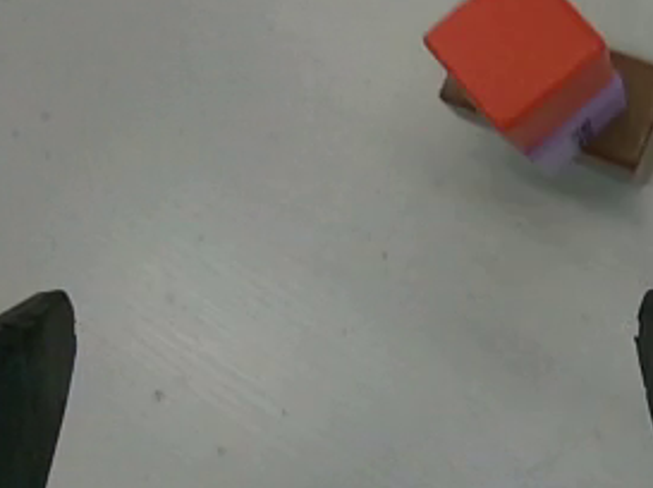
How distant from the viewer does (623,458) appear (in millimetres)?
294

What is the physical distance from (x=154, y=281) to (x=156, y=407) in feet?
0.15

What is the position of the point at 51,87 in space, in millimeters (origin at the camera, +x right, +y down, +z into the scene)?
(-108, -62, 371)

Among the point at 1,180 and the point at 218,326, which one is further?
the point at 1,180

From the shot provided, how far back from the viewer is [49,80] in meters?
0.37

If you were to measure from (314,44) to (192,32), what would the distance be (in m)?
0.05

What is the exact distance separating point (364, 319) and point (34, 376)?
20.1 cm

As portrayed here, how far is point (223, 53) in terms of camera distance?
353 millimetres

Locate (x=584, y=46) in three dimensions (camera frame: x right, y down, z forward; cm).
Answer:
(5.3, -4.1, 19.0)

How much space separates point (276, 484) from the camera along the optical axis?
33.2cm

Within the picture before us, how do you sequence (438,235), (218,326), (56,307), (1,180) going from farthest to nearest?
(1,180)
(218,326)
(438,235)
(56,307)

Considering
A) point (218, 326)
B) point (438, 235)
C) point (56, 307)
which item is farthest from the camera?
point (218, 326)

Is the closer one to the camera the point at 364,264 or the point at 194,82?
the point at 364,264

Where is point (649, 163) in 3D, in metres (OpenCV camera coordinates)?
(0.093, -0.023, 0.266)

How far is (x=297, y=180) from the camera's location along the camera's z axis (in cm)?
33.9

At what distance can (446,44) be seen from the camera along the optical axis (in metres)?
0.20

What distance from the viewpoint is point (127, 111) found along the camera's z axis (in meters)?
0.36

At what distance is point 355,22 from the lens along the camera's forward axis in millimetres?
337

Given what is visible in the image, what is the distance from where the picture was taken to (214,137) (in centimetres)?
35.2

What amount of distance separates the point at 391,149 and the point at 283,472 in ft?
0.39

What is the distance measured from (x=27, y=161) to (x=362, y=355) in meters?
0.16

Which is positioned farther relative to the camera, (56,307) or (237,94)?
(237,94)

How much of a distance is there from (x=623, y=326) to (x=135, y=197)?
0.602 feet
